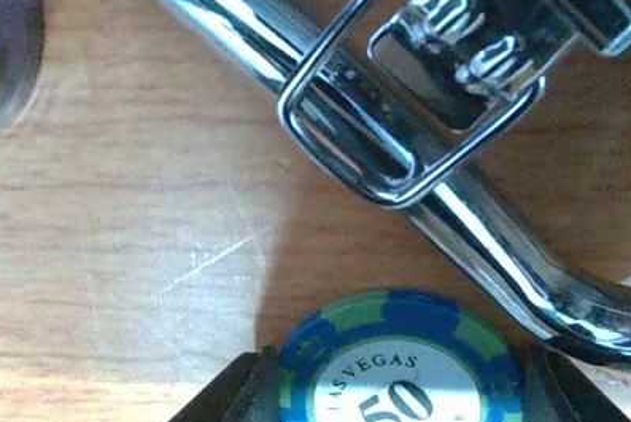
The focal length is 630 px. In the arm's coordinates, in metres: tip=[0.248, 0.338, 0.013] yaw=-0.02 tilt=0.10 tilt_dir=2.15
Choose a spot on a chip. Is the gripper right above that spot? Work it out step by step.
Chip: pixel (401, 389)
Going straight down, the gripper lands at: (400, 385)
Error right in the image ≈ 0.001 m
Error up in the image ≈ 0.002 m
Image right, in the arm's axes = (cos(yaw), sin(yaw)) = (cos(-0.02), sin(-0.02)) = (1.000, -0.020)
Image up, in the arm's axes = (-sin(yaw), cos(yaw)) = (0.020, 1.000)
Move = error right * image right + error up * image up = 0.001 * (1.000, -0.020) + 0.002 * (0.020, 1.000) = (0.001, 0.002) m
Goal = tip + move = (0.248, 0.338) + (0.001, 0.002) = (0.249, 0.340) m
Length of the move = sqrt(0.001^2 + 0.002^2) = 0.002 m
Lined up (within 0.02 m)? 0.002 < 0.02, so yes
